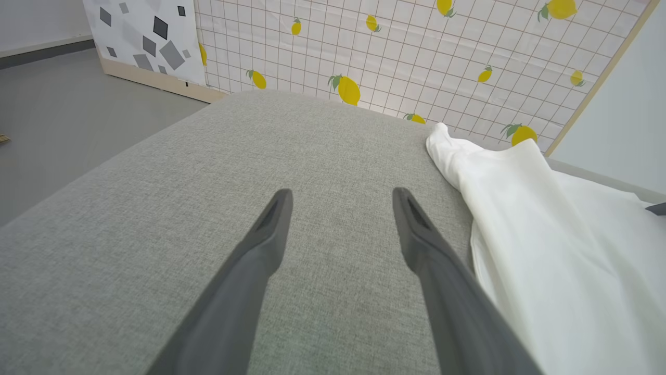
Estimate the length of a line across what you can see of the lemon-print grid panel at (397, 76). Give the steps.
True size ~ 128.6 cm
Edges: (205, 76), (600, 76)
Apparent size = 600 - 205 = 395 px
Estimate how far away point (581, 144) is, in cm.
91.0
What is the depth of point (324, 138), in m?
0.309
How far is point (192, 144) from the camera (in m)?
0.275
